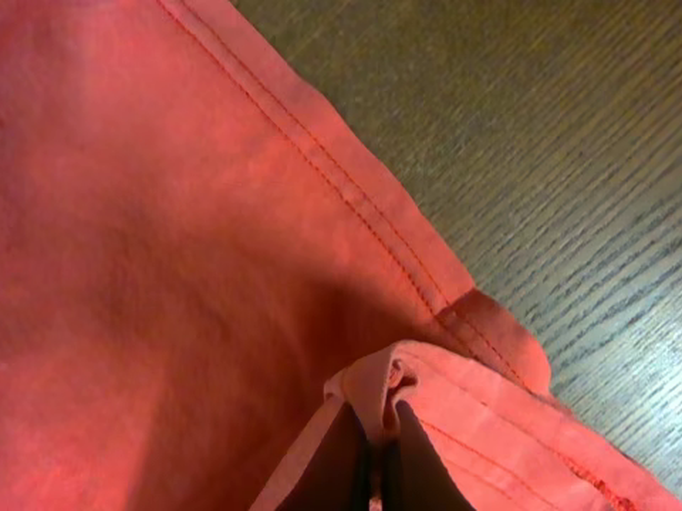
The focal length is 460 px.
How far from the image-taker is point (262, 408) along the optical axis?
0.165 metres

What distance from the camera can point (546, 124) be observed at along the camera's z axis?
0.150 m

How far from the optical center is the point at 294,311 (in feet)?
0.526

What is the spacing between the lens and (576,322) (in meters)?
0.155

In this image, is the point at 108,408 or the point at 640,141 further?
the point at 108,408

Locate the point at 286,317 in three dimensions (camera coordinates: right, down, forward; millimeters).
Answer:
(-19, 21, 161)

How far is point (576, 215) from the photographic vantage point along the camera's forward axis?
152mm

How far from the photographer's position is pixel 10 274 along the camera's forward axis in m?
0.167

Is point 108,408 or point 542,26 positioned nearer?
point 542,26

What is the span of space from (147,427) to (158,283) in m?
0.053

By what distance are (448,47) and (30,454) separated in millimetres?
205

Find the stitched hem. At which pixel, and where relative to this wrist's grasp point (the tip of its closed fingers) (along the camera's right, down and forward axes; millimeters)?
[351, 186], offset (-3, -58, 60)

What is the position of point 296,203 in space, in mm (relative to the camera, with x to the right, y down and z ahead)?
(-15, -17, 156)

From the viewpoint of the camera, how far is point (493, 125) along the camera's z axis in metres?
0.152

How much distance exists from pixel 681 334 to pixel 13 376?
0.774ft

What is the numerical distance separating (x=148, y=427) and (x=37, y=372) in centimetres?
4.3

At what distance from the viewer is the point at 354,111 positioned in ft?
0.508
